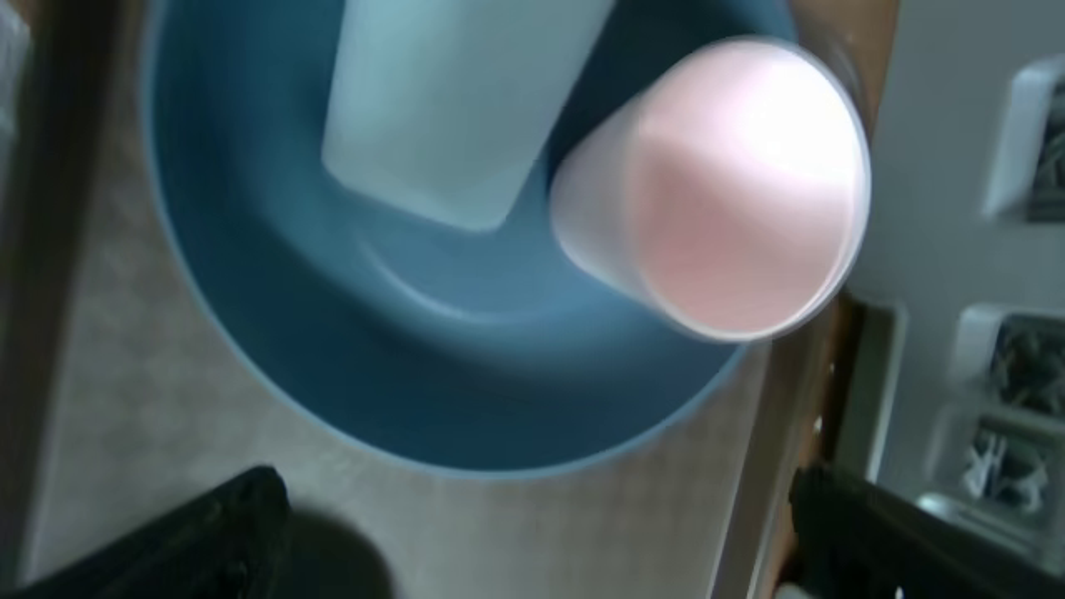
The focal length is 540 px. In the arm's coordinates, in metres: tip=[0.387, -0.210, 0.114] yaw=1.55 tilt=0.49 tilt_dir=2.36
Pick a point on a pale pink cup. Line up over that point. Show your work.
Pale pink cup: pixel (711, 188)
Where the gripper would land: (428, 362)
Offset right in the picture ≈ 0.061 m
Offset up in the picture ≈ 0.058 m
Picture right, in the arm's axes = (cos(yaw), sin(yaw)) = (cos(1.55), sin(1.55)) = (0.021, 1.000)
Picture up, in the arm's axes = (-sin(yaw), cos(yaw)) = (-1.000, 0.021)
Move = offset right × picture right + offset up × picture up = 0.061 × (0.021, 1.000) + 0.058 × (-1.000, 0.021) = (-0.057, 0.062) m
New position = tip + move = (0.387, -0.210) + (-0.057, 0.062) = (0.330, -0.148) m
Distance to move = √((-0.057)² + 0.062²) = 0.084 m
Lined up to begin with (within 0.02 m)? 0.084 ≥ 0.02, so no
